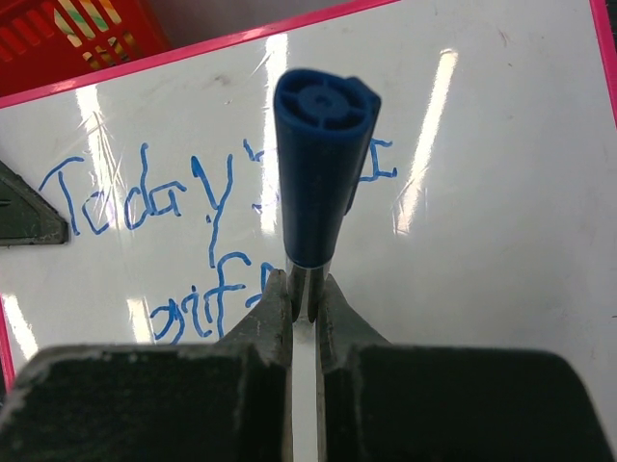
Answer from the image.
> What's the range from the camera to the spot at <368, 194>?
20cm or so.
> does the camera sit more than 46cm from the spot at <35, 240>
Nope.
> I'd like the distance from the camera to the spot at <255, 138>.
Around 20cm.
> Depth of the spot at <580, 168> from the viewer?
I'd estimate 18cm.
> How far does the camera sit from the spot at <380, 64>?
Close to 20cm.
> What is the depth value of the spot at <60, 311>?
About 21cm.
